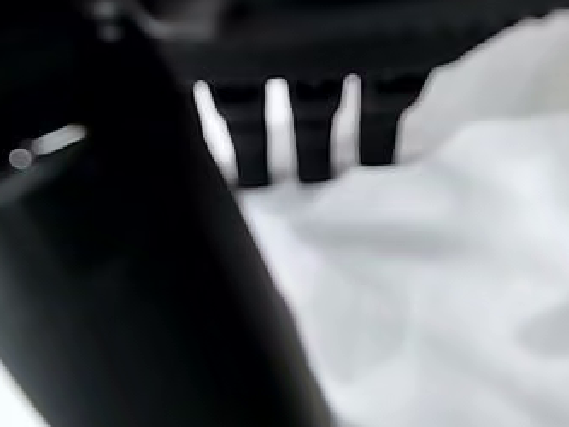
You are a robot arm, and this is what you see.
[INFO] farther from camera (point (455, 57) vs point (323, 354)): point (323, 354)
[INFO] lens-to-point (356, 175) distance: 22.4 cm
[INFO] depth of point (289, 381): 7.3 cm
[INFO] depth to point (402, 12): 6.0 cm
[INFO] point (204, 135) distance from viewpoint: 6.4 cm
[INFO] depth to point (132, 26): 5.7 cm
